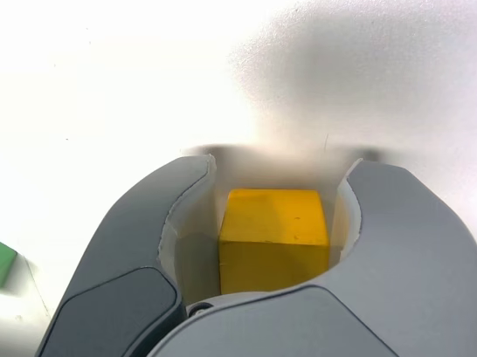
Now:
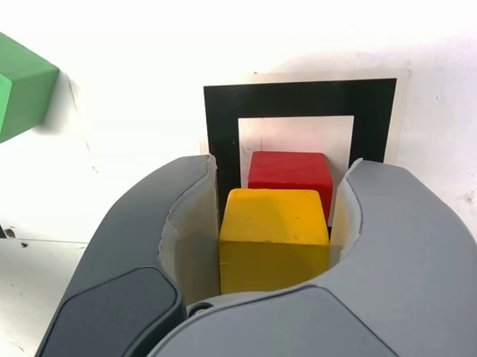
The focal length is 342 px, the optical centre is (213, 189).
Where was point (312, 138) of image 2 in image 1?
hidden
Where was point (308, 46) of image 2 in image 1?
hidden
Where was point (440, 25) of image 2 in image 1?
hidden
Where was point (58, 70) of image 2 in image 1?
[15, 253]
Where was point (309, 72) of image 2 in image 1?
hidden
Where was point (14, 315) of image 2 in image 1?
out of view
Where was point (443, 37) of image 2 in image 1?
hidden
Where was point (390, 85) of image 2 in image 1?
hidden
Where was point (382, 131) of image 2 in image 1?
hidden
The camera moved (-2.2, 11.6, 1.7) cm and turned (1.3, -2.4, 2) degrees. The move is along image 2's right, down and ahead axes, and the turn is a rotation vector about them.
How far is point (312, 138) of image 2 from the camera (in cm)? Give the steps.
Match in image 1: hidden, so can't triangulate
Estimated depth ≈ 18.8 cm
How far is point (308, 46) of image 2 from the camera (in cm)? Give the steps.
Match in image 1: hidden, so can't triangulate
Estimated depth ≈ 16.7 cm
